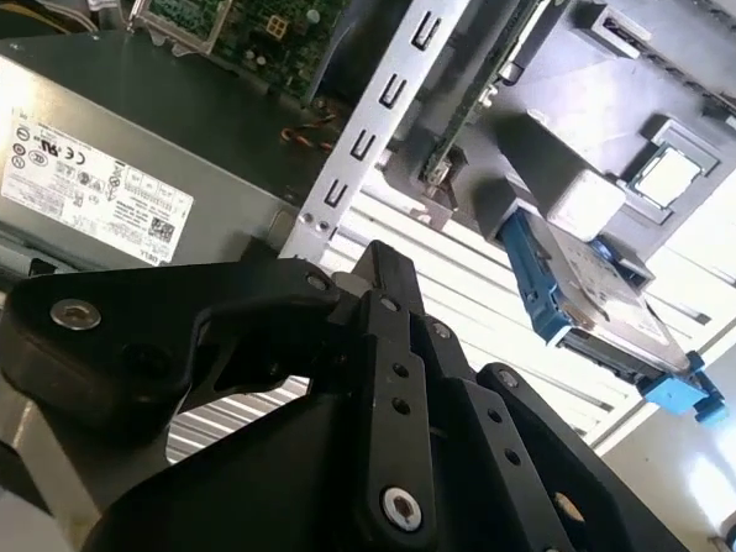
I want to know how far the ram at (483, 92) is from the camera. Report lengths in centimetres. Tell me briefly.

The distance between the lens and the ram at (483, 92) is 25.8 centimetres.

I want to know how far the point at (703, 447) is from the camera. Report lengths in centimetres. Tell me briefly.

The distance between the lens and the point at (703, 447) is 161.4 centimetres.

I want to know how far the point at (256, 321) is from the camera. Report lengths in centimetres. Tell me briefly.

The distance between the lens and the point at (256, 321) is 9.7 centimetres.

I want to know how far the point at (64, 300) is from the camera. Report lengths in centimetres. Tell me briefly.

The distance between the lens and the point at (64, 300) is 7.2 centimetres.

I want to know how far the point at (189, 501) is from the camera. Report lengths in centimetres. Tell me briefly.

The distance between the lens and the point at (189, 501) is 5.8 centimetres.

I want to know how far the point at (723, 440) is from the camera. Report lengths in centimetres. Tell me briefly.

The distance between the lens and the point at (723, 440) is 159.0 centimetres.

